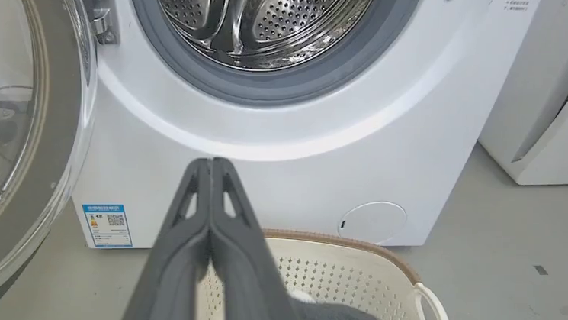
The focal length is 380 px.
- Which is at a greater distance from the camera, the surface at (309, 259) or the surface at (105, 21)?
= surface at (309, 259)
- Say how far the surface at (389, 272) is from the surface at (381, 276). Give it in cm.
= 1.3
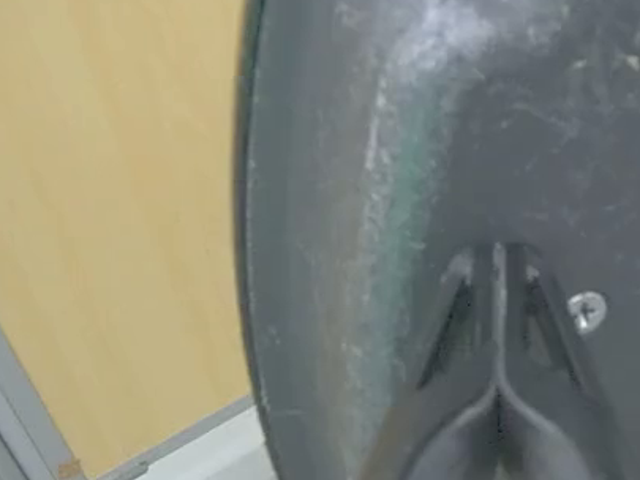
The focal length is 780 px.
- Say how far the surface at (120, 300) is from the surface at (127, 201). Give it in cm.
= 9.6
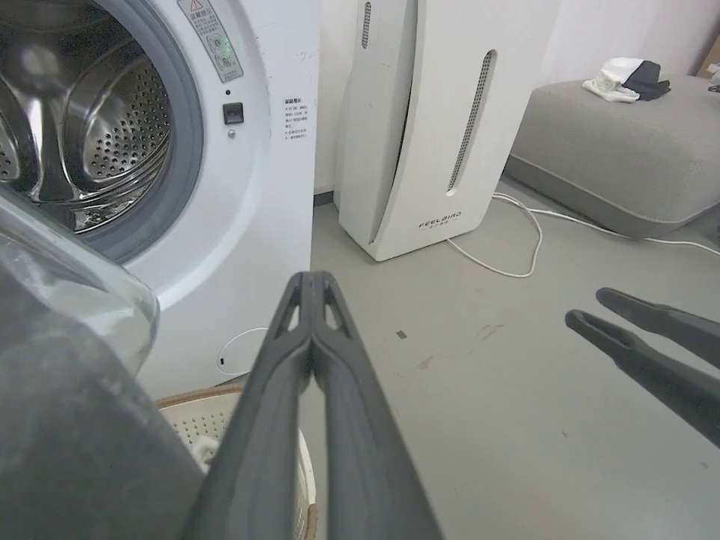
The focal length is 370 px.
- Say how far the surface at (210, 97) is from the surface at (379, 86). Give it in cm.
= 49.4
